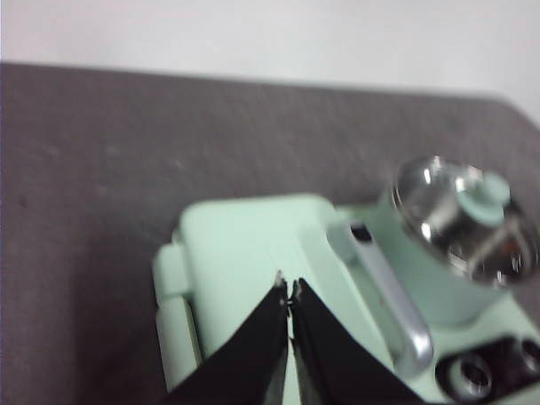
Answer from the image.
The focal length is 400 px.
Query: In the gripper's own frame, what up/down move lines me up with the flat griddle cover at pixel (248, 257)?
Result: Shift 10.2 centimeters down.
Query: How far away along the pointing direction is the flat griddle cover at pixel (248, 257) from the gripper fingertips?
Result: 19.7 centimeters ahead.
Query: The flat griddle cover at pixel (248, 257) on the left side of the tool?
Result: yep
